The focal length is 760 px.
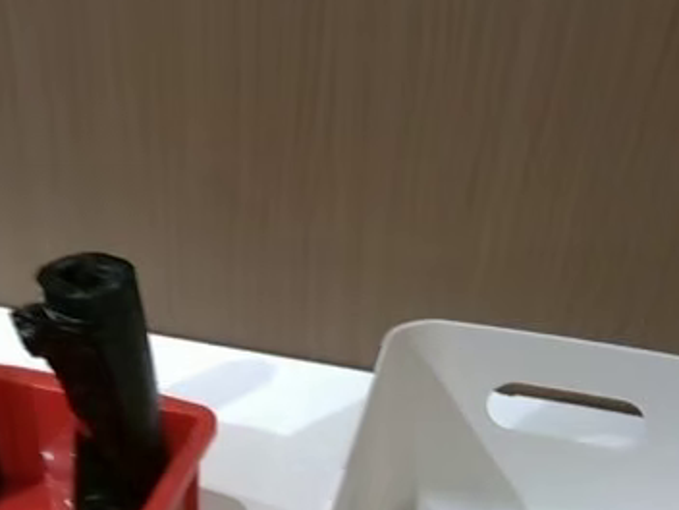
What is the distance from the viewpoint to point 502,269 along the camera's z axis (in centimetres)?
53.2

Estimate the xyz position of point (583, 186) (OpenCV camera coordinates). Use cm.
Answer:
(15.2, -4.2, 50.0)

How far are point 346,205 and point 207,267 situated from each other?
0.120m

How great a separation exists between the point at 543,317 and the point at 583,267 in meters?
0.045

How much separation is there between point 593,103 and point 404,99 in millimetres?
113

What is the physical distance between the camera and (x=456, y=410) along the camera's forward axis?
0.420 meters

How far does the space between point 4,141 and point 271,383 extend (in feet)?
0.896

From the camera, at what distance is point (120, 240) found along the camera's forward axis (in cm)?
57.8

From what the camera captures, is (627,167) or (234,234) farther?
(234,234)

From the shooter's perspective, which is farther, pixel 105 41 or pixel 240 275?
pixel 240 275

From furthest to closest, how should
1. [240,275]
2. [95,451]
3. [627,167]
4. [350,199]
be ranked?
[240,275]
[350,199]
[627,167]
[95,451]

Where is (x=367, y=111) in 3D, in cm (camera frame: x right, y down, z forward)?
(1.7, -9.3, 50.6)

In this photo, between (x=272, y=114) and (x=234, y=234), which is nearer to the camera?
(x=272, y=114)

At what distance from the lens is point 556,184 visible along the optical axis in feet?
1.649

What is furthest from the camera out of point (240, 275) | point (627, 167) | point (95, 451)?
point (240, 275)

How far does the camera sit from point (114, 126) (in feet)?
1.779

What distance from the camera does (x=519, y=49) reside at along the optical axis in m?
0.475

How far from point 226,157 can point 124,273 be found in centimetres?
23.2

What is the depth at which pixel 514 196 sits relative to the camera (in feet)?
1.674

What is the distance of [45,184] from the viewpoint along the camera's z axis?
0.571m

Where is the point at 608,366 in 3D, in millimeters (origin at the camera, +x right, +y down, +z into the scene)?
(137, 57, 399)

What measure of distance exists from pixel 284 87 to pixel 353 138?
0.185 ft

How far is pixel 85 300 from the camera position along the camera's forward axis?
0.308 metres
